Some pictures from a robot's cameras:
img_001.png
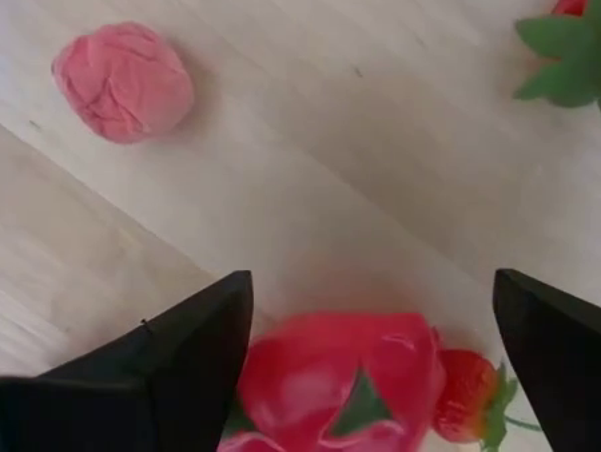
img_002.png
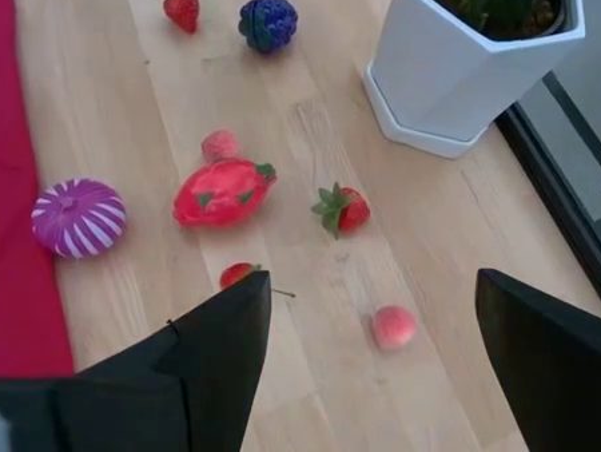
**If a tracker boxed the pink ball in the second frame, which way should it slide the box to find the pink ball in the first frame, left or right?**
Left.

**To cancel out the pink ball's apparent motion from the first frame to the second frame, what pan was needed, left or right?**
Right.

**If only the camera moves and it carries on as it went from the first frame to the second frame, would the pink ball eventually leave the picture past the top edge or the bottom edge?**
The bottom edge.

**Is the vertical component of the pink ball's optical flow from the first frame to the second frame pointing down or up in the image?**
Down.

